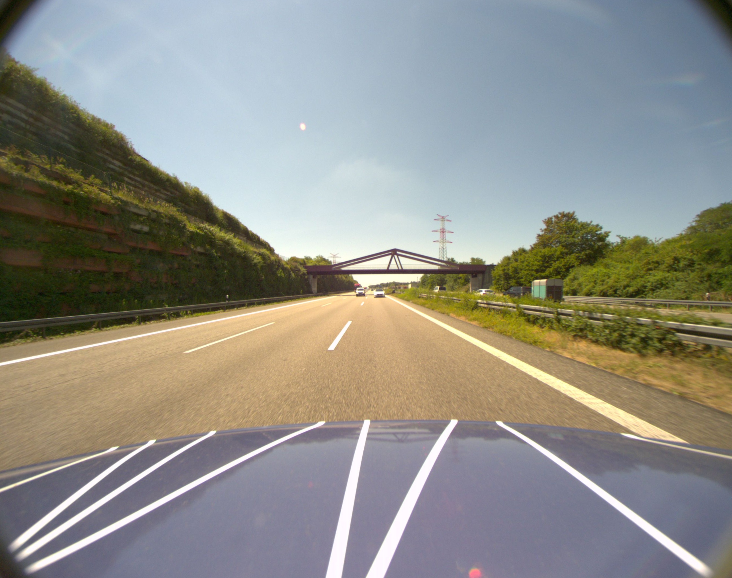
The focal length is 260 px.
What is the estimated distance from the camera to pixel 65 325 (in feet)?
33.4

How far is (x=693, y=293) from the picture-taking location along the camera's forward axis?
2207cm

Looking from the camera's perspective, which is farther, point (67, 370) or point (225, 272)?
point (225, 272)

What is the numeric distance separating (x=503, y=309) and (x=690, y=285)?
26380mm

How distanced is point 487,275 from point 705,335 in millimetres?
64432

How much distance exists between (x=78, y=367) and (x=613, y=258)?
158ft

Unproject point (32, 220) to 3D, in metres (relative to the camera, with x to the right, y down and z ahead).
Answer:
(-16.59, -3.53, 12.75)

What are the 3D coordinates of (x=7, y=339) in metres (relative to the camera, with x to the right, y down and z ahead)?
(-14.25, 1.89, 10.19)

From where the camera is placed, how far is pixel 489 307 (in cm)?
1215

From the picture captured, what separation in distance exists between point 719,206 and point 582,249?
21981 millimetres

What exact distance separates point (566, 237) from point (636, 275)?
16782 millimetres

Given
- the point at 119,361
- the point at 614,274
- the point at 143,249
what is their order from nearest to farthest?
the point at 119,361 < the point at 143,249 < the point at 614,274

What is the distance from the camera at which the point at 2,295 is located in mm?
10504

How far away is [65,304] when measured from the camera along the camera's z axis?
499 inches

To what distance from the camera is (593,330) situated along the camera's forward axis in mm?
6368

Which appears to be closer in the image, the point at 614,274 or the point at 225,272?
the point at 225,272

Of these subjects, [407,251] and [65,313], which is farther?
[407,251]

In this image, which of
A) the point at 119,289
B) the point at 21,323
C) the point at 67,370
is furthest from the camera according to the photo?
the point at 119,289

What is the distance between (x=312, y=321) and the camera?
1377cm

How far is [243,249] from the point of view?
31.8m

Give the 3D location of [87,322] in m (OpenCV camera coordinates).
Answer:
(-11.92, 1.31, 10.93)

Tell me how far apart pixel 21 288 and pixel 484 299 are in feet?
69.8

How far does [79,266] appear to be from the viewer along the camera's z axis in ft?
45.0
